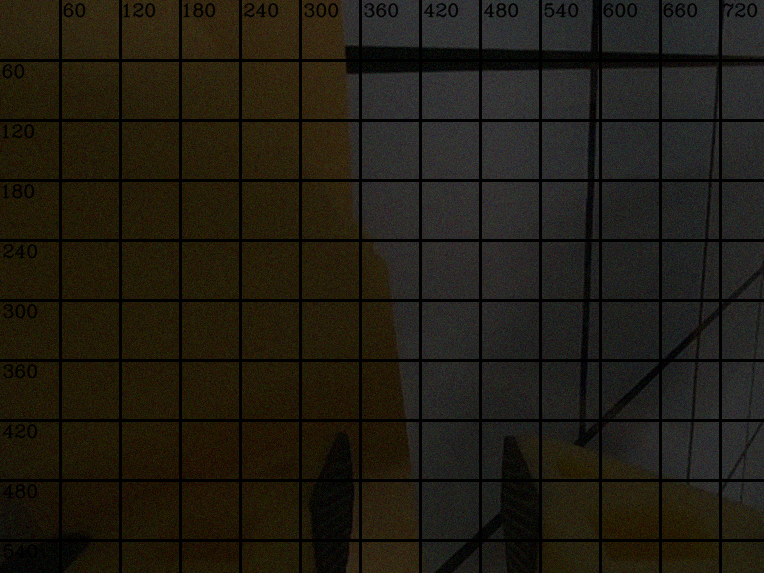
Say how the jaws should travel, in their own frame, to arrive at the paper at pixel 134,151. Left 29 millimeters; up 50 millimeters; back 8 millimeters
